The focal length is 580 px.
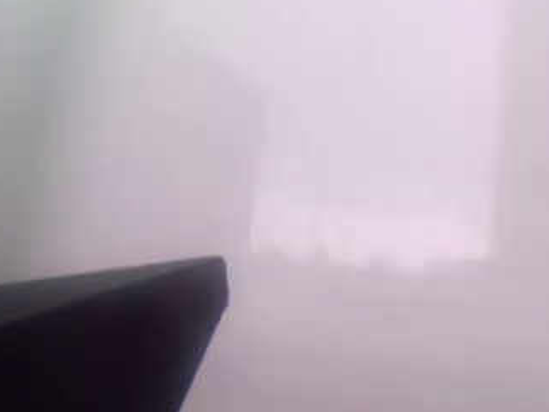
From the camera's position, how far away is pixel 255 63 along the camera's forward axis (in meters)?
0.795

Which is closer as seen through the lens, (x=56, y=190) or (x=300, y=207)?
(x=300, y=207)

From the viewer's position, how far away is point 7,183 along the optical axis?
97.8cm

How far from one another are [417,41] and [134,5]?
48.4cm

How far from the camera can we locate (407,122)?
27.36 inches

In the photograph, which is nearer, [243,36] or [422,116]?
[422,116]

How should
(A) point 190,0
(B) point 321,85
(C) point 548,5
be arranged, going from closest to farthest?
(C) point 548,5 → (B) point 321,85 → (A) point 190,0

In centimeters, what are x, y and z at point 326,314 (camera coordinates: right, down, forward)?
(6.0, 13.3, 70.3)

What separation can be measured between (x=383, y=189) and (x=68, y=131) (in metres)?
0.541

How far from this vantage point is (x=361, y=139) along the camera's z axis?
28.23 inches

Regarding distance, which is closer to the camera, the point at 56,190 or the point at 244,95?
the point at 244,95

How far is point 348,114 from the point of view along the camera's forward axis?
0.728 m

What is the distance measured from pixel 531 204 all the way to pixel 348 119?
0.251 metres

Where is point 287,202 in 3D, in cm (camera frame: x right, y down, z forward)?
(1.6, -0.4, 74.6)

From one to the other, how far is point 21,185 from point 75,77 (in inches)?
8.29

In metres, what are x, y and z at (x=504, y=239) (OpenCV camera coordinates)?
(0.259, 0.043, 0.628)

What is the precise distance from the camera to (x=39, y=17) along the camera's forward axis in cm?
101.4

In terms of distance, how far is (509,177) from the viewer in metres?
0.635

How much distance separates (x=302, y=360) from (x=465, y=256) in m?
0.236

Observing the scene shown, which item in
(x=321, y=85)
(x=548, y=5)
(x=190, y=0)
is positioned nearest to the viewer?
(x=548, y=5)

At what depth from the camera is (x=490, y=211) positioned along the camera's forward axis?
25.19 inches

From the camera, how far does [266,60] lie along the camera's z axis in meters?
0.789

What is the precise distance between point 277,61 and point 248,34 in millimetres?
68
